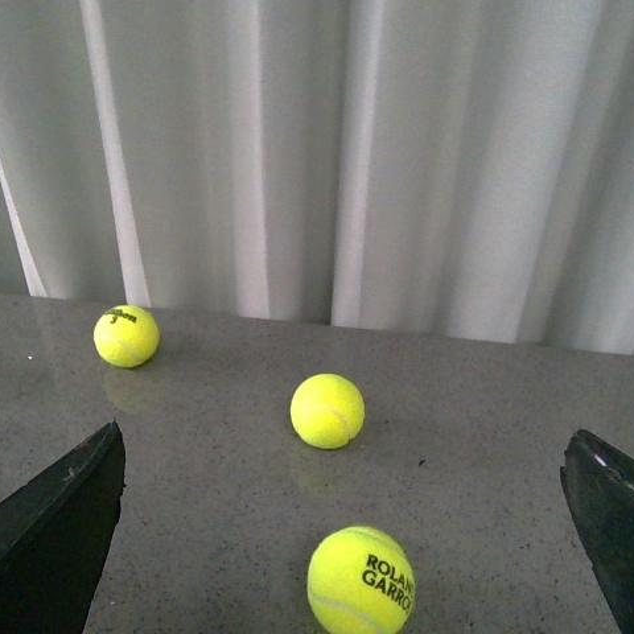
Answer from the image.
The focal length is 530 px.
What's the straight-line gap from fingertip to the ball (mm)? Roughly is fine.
238
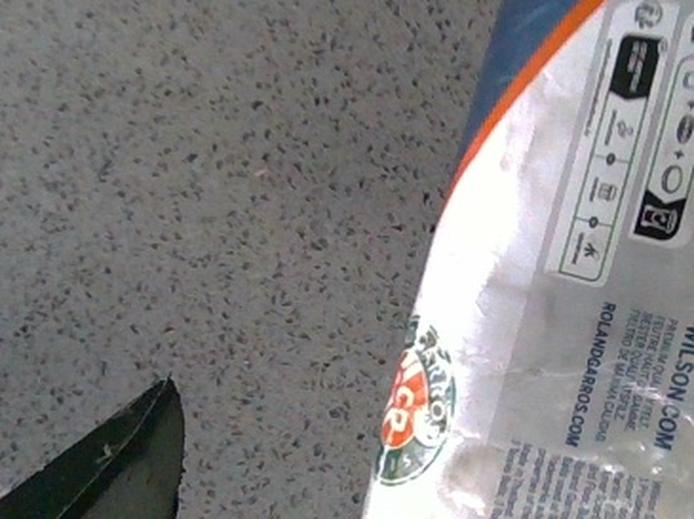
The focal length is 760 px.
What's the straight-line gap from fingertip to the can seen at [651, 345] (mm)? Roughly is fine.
31
